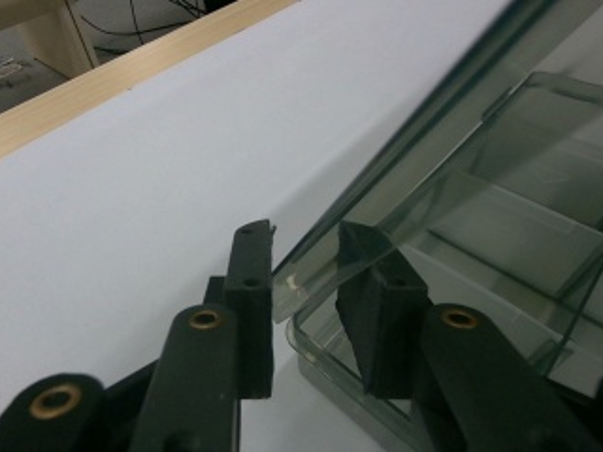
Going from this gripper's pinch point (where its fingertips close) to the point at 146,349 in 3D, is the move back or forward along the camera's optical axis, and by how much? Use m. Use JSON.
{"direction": "forward", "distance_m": 0.054}

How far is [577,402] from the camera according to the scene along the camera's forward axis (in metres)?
0.07

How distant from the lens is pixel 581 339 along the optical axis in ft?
0.55

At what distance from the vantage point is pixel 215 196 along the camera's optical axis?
0.23m

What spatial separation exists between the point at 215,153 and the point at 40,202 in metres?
0.10

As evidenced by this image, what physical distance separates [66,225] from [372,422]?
183 mm

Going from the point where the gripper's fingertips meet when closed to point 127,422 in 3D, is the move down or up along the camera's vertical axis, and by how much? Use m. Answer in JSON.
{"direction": "down", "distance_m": 0.024}

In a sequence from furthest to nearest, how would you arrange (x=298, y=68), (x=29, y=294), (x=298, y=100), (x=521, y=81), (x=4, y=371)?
(x=298, y=68) → (x=298, y=100) → (x=521, y=81) → (x=29, y=294) → (x=4, y=371)

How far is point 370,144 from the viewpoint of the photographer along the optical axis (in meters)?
0.25

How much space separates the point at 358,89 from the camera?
0.29 meters

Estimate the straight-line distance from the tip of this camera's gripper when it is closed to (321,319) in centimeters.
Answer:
2.2

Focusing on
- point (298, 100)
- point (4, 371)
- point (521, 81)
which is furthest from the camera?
point (298, 100)

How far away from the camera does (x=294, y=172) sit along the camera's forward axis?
9.30 inches

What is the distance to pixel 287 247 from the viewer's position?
0.20 meters

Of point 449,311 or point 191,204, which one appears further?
point 191,204

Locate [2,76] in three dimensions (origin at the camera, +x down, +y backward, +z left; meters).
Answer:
(-0.604, -1.541, 1.201)

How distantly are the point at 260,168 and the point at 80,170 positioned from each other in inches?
4.44

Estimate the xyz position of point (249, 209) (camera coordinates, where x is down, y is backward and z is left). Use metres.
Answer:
(-0.009, -0.218, 0.028)

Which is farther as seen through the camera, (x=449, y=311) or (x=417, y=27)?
(x=417, y=27)

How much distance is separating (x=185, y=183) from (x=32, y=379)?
12.2cm

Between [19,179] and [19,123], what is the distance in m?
0.10

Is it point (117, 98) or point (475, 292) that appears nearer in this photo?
point (475, 292)

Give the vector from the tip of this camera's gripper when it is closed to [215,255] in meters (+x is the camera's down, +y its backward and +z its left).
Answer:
(0.008, -0.086, 0.045)

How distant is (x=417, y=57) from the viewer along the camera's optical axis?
319mm

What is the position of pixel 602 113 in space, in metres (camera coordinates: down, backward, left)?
(-0.052, -0.199, -0.139)

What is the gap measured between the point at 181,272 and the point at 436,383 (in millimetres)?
150

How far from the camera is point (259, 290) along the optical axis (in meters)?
0.07
